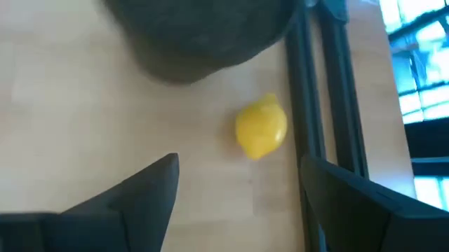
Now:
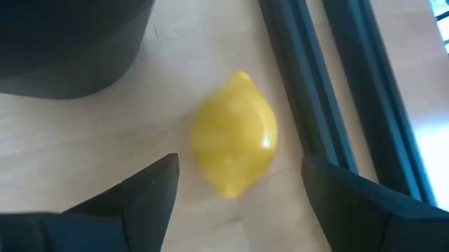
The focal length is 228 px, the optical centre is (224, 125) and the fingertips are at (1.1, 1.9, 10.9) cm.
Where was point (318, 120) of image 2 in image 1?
[309, 131]
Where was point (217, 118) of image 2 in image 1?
[254, 112]
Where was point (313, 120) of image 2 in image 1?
[306, 130]
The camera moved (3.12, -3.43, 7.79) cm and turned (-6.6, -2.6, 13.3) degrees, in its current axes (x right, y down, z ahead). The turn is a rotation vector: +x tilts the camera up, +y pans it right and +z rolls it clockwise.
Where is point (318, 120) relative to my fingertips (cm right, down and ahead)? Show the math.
In image 1: (309, 131)
Lens distortion: small
Corrected for the turn = (309, 131) rotated by (6.6, 2.6, -13.3) degrees = (318, 83)
Disparity in y = 83 - 120 = -37 px
Pixels from centre = 83 - 125 = -42 px
Depth = (focal length * move down - pixels from centre * move ahead) / disparity = (228 * (-3.43) - (-42) * 7.79) / (-37) = (-782.04 - (-327.18)) / (-37) = -454.86 / (-37) = 12.3 cm
Right of the camera = (x - centre x) * depth / focal length = (318 - 224) * 12.3 / 228 = 5.1 cm
Down from the camera = (y - centre y) * depth / focal length = (120 - 125) * 12.3 / 228 = -0.3 cm
Offset = (right, down, depth) - fingertips = (5.1, -0.3, 12.3) - (1.1, 1.9, 10.9) = (4.0, -2.2, 1.4) cm
Between the fingers? no
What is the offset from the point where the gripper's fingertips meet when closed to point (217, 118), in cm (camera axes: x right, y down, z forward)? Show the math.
In image 1: (254, 112)
Lens distortion: small
Corrected for the turn = (254, 112) rotated by (6.6, 2.6, -13.3) degrees = (258, 77)
Disparity in x = 258 - 217 = 41 px
Pixels from centre = 258 - 224 = 34 px
Depth = (focal length * move right - pixels from centre * move ahead) / disparity = (228 * 3.12 - 34 * 7.79) / 41 = (711.36 - 264.86) / 41 = 446.5 / 41 = 10.9 cm
Right of the camera = (x - centre x) * depth / focal length = (217 - 224) * 10.9 / 228 = -0.3 cm
Down from the camera = (y - centre y) * depth / focal length = (118 - 125) * 10.9 / 228 = -0.3 cm
Offset = (right, down, depth) - fingertips = (-0.3, -0.3, 10.9) - (1.1, 1.9, 10.9) = (-1.4, -2.2, 0.0) cm
Between the fingers? no
